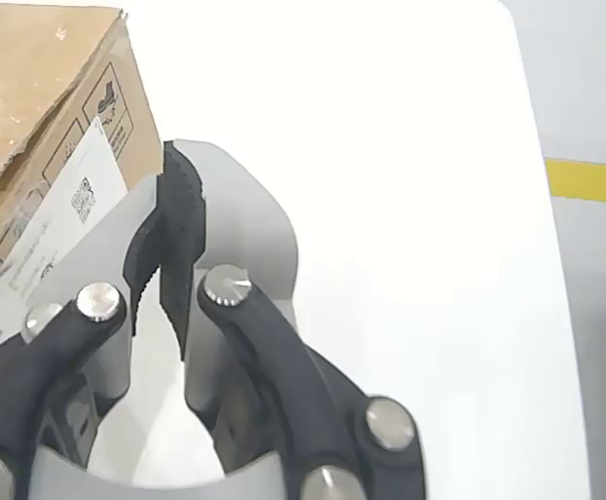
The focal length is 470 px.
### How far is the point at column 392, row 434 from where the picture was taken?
0.077 m

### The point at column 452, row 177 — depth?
0.365 m

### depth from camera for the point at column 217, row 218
0.098 m

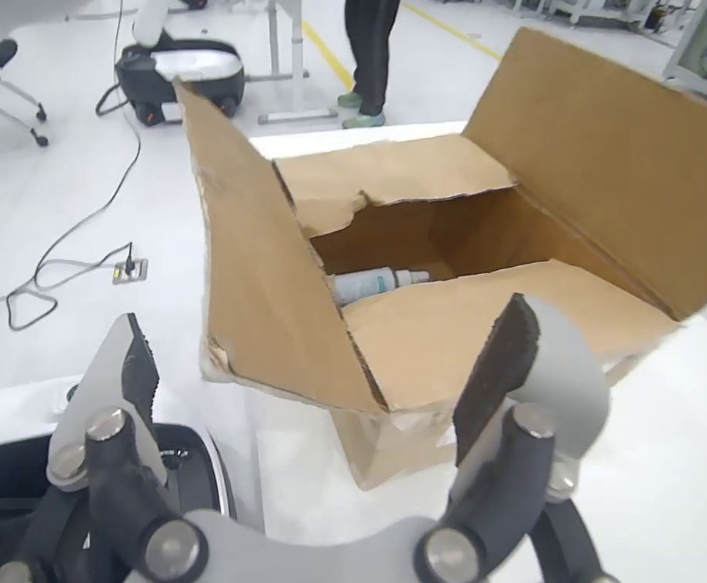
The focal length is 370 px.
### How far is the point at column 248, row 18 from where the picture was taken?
3.446 m

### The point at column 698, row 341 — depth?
0.473 m

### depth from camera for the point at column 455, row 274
0.511 m

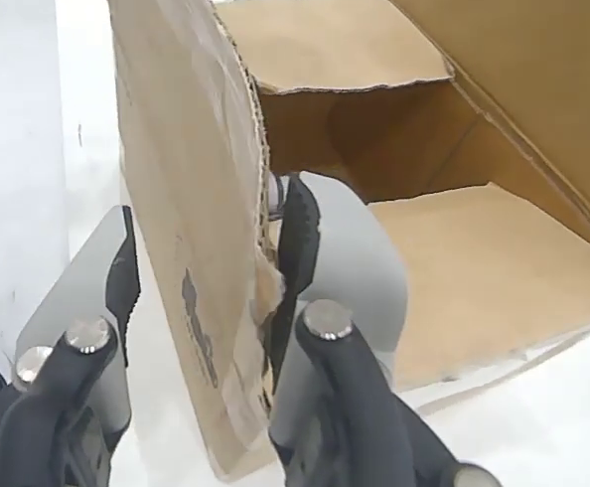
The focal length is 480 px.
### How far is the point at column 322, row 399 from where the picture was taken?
0.081 m

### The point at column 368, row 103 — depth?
0.455 m

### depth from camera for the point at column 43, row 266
1.005 m

